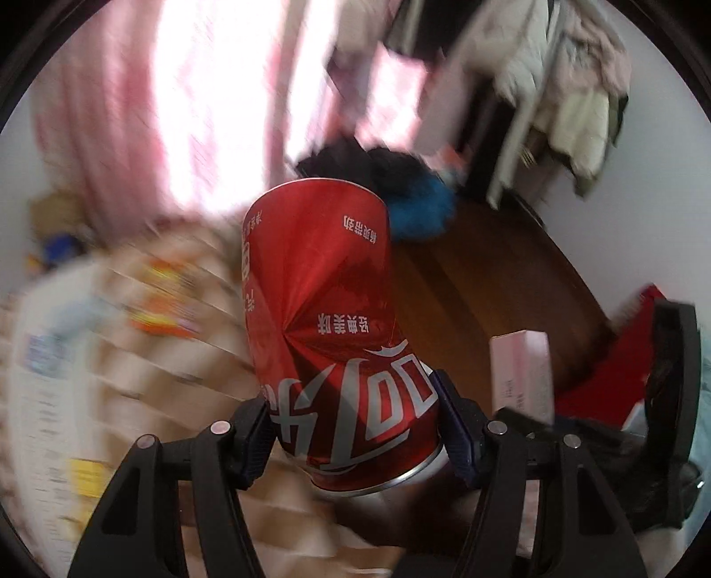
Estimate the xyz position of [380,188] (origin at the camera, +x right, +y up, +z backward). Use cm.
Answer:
(7.9, 38.0, -86.4)

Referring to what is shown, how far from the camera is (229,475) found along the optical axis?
0.201 ft

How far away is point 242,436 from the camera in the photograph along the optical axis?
0.07 metres

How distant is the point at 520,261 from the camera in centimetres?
126.5

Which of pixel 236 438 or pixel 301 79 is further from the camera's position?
pixel 301 79

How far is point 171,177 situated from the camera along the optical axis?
76.0cm

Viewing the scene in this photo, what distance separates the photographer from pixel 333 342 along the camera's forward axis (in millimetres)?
84

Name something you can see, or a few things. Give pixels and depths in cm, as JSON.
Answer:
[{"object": "dented red cola can", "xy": [329, 320], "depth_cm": 8.5}]

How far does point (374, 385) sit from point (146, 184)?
103.3cm

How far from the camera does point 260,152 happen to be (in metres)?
0.83

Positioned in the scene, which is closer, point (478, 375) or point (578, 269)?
point (478, 375)

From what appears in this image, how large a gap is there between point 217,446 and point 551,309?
1466mm

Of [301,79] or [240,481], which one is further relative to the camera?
[301,79]

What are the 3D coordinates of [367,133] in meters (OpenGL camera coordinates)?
(0.044, 0.724, -1.022)

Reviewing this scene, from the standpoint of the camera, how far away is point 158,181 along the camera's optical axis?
714 millimetres

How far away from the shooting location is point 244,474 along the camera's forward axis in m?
0.06

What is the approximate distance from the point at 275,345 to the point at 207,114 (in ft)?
2.89

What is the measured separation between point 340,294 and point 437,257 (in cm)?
108.9
